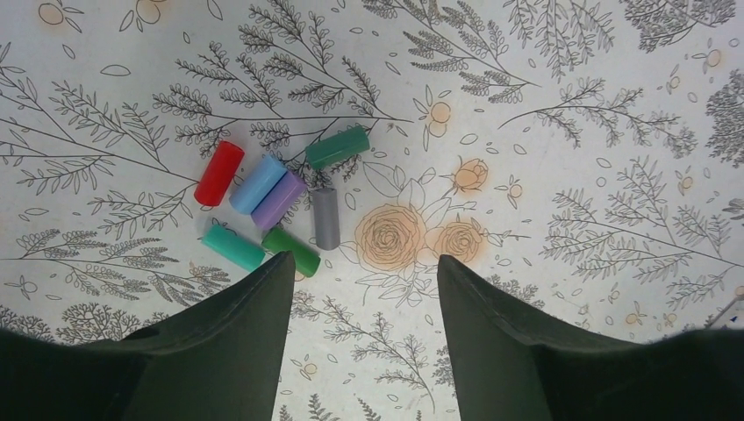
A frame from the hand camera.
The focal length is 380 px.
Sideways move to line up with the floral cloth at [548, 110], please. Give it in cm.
Right by 9.7 cm
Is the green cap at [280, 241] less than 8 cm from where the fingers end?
Yes
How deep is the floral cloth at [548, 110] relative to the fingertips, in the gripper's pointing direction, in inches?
3.6 in
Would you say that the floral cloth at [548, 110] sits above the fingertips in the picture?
Yes
